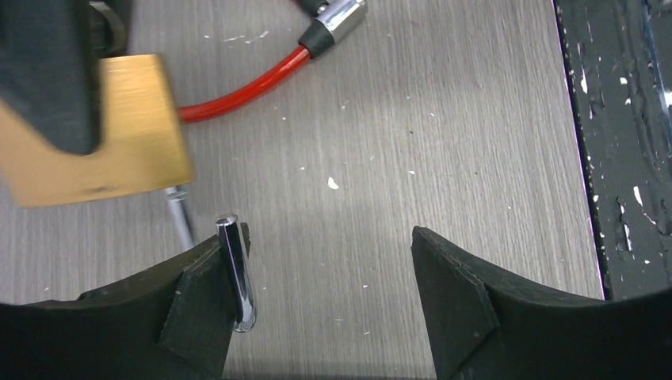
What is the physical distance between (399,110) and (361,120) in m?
0.03

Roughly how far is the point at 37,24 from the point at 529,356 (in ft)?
0.50

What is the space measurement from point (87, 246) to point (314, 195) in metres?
0.20

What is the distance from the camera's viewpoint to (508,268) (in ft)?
0.83

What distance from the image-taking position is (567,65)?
268 millimetres

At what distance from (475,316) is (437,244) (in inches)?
1.40

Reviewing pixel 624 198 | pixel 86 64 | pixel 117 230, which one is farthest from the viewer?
pixel 117 230

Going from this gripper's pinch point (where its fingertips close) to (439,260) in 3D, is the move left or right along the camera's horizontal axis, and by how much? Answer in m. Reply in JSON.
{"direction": "right", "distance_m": 0.037}

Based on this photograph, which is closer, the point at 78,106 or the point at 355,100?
the point at 78,106

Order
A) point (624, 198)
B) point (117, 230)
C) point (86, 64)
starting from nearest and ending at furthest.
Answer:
1. point (86, 64)
2. point (624, 198)
3. point (117, 230)

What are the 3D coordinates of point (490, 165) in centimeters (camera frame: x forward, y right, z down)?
(26.4, 12.0, -1.9)

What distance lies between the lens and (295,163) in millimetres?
277

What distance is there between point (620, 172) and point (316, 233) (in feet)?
0.77

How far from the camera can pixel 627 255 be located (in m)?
0.25

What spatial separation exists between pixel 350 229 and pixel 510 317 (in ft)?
0.66

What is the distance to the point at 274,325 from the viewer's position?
0.865 feet

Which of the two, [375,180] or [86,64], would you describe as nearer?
[86,64]

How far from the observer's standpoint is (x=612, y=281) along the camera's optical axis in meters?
0.25

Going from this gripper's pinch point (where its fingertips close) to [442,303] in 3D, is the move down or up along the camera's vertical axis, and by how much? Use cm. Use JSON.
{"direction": "down", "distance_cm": 1.8}

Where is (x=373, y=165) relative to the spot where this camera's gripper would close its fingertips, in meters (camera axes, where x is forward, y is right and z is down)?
(0.123, 0.033, -0.038)

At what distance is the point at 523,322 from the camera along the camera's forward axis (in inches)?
2.49

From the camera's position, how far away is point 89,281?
28.0 centimetres

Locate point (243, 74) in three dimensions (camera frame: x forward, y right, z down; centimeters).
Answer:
(29.0, -7.8, -9.9)

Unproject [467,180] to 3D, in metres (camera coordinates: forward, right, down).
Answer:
(0.265, 0.102, -0.008)

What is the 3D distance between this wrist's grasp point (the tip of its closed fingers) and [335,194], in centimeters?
12.4

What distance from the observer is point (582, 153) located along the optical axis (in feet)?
0.85

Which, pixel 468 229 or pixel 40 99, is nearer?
pixel 40 99
